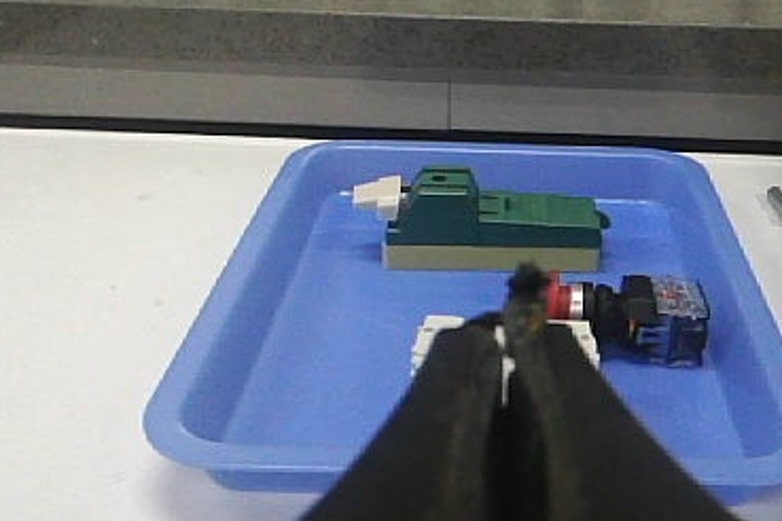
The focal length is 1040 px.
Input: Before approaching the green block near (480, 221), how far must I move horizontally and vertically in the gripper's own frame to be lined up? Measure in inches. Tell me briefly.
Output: Go 0.2 inches to the left and 5.9 inches down.
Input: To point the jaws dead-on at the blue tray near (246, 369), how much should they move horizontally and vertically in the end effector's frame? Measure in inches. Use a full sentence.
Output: Move the gripper 4.1 inches to the left and 6.8 inches down.
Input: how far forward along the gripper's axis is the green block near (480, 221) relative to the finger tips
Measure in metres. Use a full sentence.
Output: Ignoring sideways offset, the green block near (480, 221) is ahead of the fingertips along the gripper's pointing direction by 0.401 metres.
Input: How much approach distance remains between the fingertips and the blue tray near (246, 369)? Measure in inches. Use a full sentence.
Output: Along the tool axis, the blue tray near (246, 369) sits beyond the tool tip by 11.7 inches.
